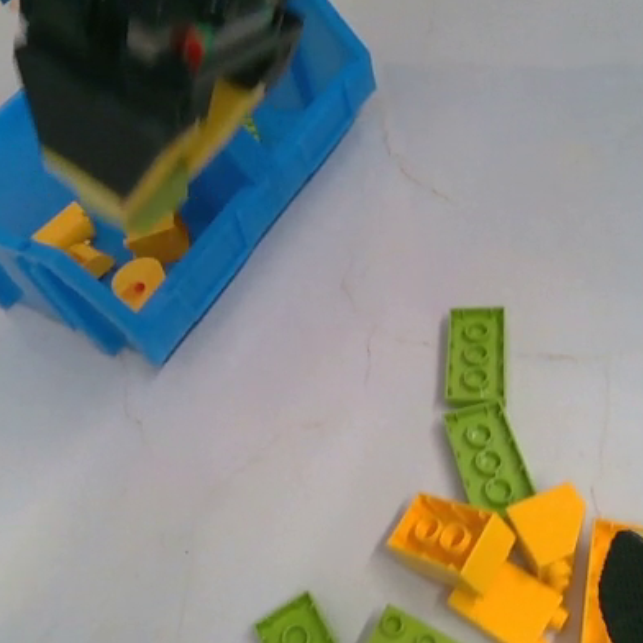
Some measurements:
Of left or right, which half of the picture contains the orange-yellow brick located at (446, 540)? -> right
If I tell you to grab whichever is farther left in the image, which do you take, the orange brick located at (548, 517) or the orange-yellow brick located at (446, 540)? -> the orange-yellow brick
